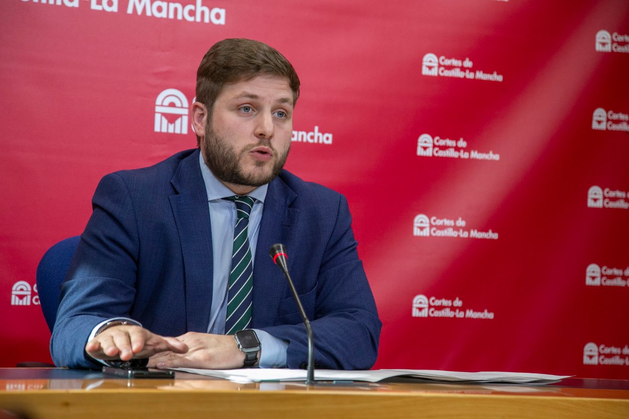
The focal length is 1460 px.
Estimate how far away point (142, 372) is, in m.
1.990
